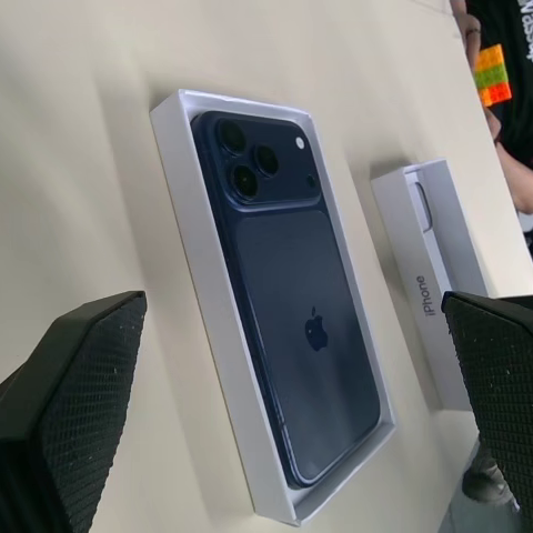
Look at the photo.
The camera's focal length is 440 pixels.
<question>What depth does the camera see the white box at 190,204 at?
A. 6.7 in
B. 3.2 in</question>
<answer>A</answer>
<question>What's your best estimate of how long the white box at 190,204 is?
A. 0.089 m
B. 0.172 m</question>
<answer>B</answer>
